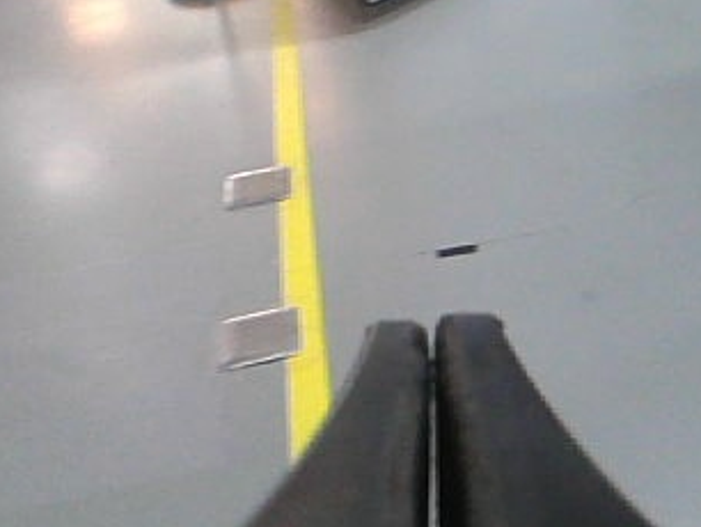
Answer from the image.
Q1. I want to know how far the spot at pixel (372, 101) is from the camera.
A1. 7.3 ft

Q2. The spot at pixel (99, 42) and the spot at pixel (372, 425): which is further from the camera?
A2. the spot at pixel (99, 42)

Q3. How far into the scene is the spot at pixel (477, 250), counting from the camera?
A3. 5.7 ft

